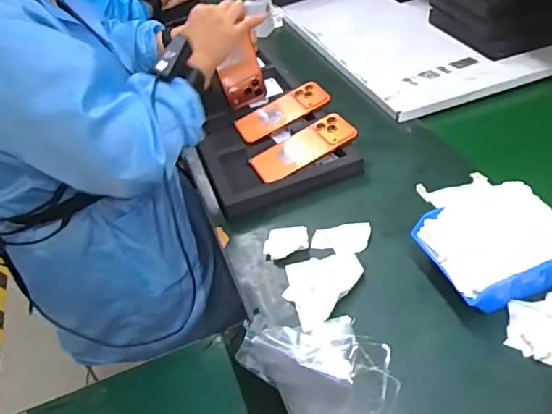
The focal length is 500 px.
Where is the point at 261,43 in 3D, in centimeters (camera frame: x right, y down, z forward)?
(-3.2, -37.4, 112.9)

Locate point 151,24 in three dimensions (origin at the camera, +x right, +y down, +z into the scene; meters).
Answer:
(-0.238, -0.347, 0.944)

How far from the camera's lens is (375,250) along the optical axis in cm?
64.1

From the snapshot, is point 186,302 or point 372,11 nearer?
point 186,302

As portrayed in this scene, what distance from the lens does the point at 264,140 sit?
83.2 centimetres

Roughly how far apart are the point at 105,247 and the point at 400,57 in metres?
0.651

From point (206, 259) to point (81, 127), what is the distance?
410mm

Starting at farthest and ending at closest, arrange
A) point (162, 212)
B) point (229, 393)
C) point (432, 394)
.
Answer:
point (162, 212)
point (229, 393)
point (432, 394)

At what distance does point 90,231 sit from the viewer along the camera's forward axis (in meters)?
0.814

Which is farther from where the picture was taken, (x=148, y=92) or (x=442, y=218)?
(x=148, y=92)

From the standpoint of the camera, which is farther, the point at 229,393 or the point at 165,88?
the point at 229,393

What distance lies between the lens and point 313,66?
3.192ft

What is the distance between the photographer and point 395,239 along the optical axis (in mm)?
648

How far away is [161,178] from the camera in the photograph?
674mm

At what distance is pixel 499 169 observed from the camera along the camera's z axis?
71.9 cm

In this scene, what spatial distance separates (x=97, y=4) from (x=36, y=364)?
0.901 metres

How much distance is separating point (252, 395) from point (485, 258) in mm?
405

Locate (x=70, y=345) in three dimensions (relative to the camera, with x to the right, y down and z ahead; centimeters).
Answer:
(-42.1, 28.4, 101.5)

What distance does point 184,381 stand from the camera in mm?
776

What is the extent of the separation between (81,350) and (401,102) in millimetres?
789

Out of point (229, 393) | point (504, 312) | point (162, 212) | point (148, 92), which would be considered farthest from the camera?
point (162, 212)

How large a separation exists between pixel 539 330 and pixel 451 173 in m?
0.276

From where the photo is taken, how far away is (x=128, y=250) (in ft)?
2.778
